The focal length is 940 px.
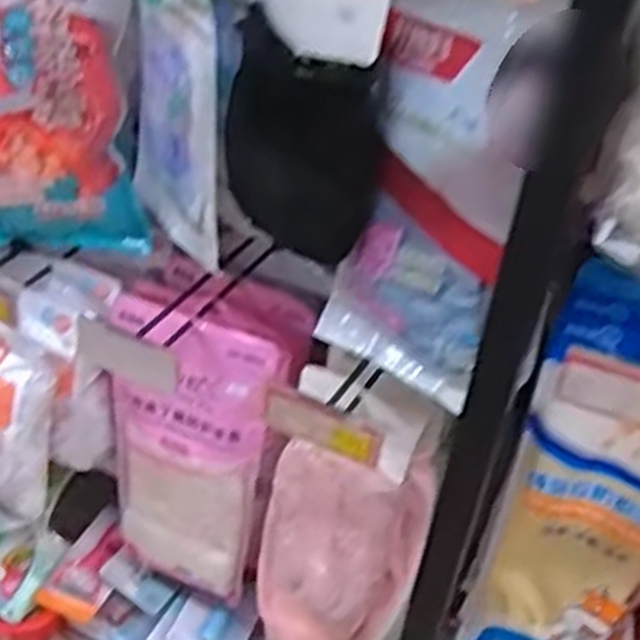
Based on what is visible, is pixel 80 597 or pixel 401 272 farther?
pixel 80 597

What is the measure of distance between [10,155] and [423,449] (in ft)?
1.433

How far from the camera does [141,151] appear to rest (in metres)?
0.855

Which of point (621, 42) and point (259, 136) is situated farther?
point (259, 136)

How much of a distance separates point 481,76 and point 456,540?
0.346 metres

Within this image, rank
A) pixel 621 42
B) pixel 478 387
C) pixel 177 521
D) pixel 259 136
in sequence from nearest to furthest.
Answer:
1. pixel 621 42
2. pixel 478 387
3. pixel 259 136
4. pixel 177 521

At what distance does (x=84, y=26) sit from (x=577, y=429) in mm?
500

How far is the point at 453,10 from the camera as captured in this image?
63.9 centimetres

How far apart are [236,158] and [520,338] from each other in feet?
0.838

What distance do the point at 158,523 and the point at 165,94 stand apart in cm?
46.4

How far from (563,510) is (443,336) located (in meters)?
0.176

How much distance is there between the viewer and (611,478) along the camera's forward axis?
2.387 ft

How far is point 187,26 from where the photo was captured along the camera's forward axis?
2.308 ft

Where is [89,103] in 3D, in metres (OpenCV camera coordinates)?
(-0.192, -0.177, 0.773)

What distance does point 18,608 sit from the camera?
102.8cm

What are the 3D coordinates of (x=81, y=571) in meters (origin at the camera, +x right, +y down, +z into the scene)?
(-0.279, 0.294, 1.054)

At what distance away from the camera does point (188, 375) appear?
2.875 ft

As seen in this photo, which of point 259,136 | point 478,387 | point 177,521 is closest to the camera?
point 478,387

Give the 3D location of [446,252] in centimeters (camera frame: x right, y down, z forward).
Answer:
(8.8, -4.6, 68.1)

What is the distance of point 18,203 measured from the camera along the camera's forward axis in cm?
80.7

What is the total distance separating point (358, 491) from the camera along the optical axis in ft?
2.679

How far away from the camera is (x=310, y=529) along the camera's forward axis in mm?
833
